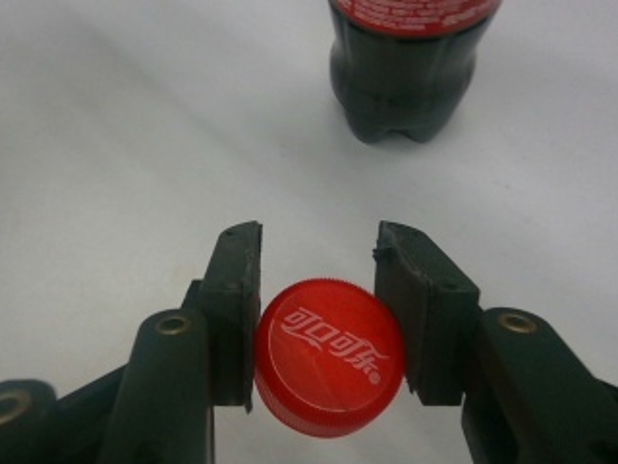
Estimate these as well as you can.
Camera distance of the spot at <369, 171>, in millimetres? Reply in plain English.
Seen from the camera, the spot at <369, 171> lies at a depth of 197 millimetres.
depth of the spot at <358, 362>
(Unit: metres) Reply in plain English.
The spot at <358, 362> sits 0.07 metres from the camera.
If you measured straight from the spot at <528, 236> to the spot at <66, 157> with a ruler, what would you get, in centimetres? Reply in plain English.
Going straight from the spot at <528, 236> to the spot at <66, 157> covers 22 centimetres.
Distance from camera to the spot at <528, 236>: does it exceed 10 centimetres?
Yes.
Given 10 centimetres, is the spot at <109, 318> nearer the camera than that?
No.
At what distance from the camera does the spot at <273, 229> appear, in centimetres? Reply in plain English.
Along the camera's viewing axis, the spot at <273, 229> is 19 centimetres out.
